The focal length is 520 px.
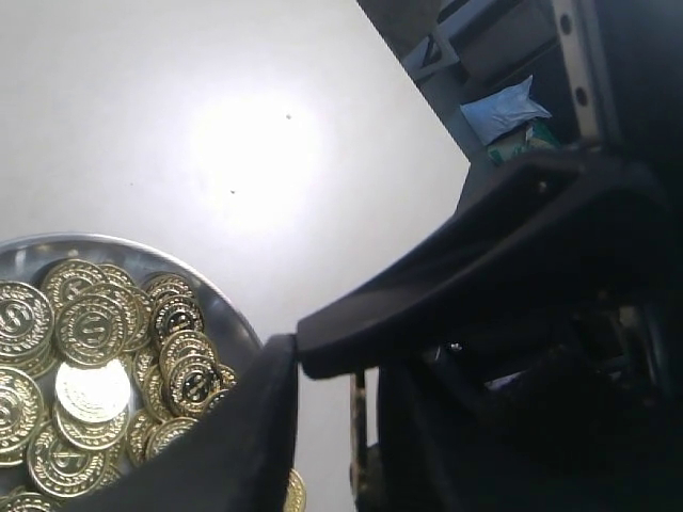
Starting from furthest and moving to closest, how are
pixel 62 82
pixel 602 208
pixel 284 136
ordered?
pixel 284 136 > pixel 62 82 > pixel 602 208

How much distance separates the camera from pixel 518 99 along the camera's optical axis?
3.174 metres

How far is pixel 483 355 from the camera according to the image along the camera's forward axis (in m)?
0.432

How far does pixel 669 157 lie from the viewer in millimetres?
110

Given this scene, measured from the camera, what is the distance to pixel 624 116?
0.111 m

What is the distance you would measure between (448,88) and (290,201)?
3166 millimetres

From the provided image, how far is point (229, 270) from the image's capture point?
348mm

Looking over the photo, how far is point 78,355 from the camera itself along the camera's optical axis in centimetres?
24.2

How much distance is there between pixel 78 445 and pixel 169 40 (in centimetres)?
30.5

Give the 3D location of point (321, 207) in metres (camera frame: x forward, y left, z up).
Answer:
(0.465, 0.016, 0.022)

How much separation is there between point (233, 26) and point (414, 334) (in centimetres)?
46.2

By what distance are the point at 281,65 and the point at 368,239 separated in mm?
198

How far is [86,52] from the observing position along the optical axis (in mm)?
342

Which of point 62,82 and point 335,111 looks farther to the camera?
point 335,111

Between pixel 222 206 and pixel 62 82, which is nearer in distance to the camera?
pixel 62 82

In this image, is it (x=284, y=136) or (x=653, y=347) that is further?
(x=284, y=136)

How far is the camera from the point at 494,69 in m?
3.234

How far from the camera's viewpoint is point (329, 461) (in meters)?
0.335

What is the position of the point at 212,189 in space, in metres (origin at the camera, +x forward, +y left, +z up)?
(0.371, 0.089, 0.030)

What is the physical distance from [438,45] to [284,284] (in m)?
1.637

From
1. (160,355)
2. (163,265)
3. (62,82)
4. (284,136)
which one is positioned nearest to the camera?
(160,355)

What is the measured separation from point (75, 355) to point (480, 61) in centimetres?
325.0

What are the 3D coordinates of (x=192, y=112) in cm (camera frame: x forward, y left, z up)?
(39.4, 11.0, 8.9)
